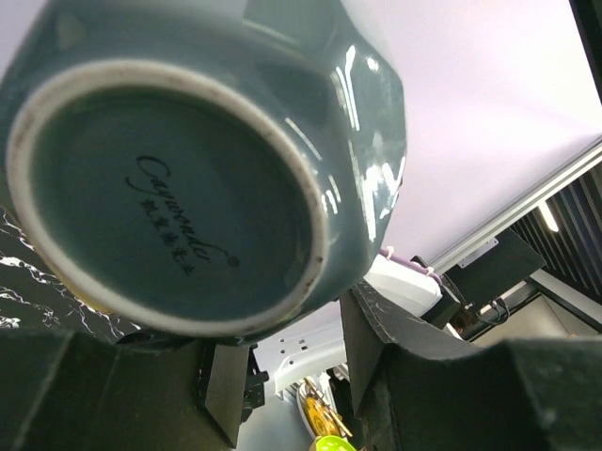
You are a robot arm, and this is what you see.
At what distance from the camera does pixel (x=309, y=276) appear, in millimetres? approx. 74mm
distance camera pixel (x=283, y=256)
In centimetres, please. approx. 7.5cm
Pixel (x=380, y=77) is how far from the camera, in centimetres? approx. 7.9cm
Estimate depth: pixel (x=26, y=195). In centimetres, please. approx. 6.3cm
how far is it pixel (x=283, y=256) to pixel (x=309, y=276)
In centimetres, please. approx. 0.7cm
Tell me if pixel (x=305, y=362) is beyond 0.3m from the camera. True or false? true
